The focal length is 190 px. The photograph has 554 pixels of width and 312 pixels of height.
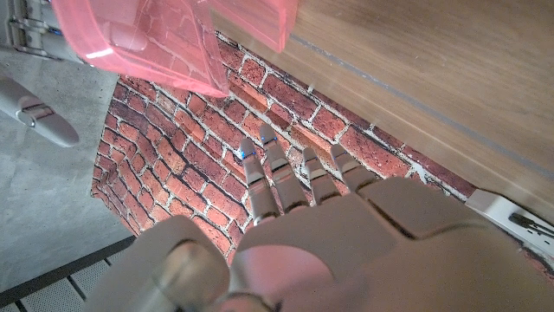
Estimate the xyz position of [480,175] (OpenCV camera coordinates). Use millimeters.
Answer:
(395, 25, 366)

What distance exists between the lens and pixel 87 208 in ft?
3.653

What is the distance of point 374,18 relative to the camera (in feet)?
0.541

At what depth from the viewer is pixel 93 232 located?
1242 mm

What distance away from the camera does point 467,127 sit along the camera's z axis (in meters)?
0.237

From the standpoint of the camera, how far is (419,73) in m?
0.195

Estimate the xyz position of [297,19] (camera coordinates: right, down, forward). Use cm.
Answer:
(3.1, -16.6, 24.6)

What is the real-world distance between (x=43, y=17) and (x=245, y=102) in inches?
20.30

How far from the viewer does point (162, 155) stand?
30.03 inches

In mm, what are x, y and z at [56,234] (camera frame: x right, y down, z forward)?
(-1166, 364, 1040)

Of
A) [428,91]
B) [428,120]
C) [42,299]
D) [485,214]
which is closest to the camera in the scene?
[428,91]

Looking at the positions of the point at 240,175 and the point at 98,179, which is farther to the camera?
the point at 98,179

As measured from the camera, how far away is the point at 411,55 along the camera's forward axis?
17.9 centimetres

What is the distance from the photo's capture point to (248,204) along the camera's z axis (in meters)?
0.673

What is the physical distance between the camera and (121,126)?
2.831 ft

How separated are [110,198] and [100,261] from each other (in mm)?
772

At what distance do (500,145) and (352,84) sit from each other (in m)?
0.201

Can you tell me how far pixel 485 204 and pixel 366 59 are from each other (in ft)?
1.409

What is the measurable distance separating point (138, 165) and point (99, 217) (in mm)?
728

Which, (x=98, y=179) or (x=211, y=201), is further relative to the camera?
(x=98, y=179)

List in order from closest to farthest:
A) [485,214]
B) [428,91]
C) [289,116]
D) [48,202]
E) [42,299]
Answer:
[428,91], [485,214], [289,116], [48,202], [42,299]

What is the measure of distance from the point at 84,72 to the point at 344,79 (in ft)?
3.248

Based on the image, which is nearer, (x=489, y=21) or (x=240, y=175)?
(x=489, y=21)
